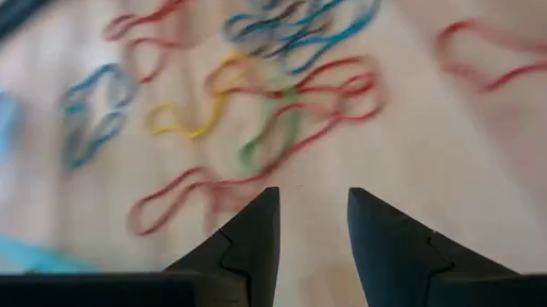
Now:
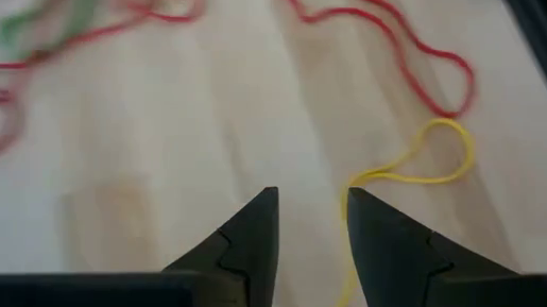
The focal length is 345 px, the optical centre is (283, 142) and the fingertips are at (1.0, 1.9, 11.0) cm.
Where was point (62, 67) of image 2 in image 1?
[285, 173]
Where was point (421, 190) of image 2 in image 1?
out of view
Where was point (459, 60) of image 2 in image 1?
out of view
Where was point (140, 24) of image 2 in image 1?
[335, 128]
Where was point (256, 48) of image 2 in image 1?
[442, 126]
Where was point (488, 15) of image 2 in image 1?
out of view
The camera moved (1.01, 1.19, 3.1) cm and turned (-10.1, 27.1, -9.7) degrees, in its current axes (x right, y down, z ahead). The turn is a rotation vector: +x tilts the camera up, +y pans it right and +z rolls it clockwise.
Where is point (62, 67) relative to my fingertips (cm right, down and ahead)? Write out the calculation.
Same point in image 1: (285, 173)
Lens distortion: small
Corrected for the turn = (285, 173) rotated by (10.1, -27.1, 9.7) degrees = (109, 96)
Shift in x = 109 - 62 = 47 px
Pixels from centre = 109 - 283 = -174 px
Depth = (focal length · move right - pixels from centre · move ahead) / shift = (345 · 1.01 - (-174) · 3.1) / 47 = (348.45 - (-539.4)) / 47 = 887.85 / 47 = 18.9 cm
Right of the camera ≈ -12.3 cm
Down from the camera ≈ -4.1 cm
From the fingertips = (right, down, depth) - fingertips = (-12.3, -4.1, 18.9) - (1.0, 1.9, 11.0) = (-13.3, -6.0, 7.9) cm
Would closing now pinch that exact spot? no
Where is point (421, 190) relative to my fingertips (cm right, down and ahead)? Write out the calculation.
Same point in image 1: out of view, so can't triangulate
Estimated depth ≈ 17.9 cm
Right of the camera = (x - centre x) · depth / focal length = (421 - 283) · 17.9 / 345 = 7.2 cm
Down from the camera = (y - centre y) · depth / focal length = (190 - 142) · 17.9 / 345 = 2.5 cm
From the fingertips = (right, down, depth) - fingertips = (7.2, 2.5, 17.9) - (1.0, 1.9, 11.0) = (6.2, 0.6, 6.9) cm
Would closing now pinch that exact spot? no
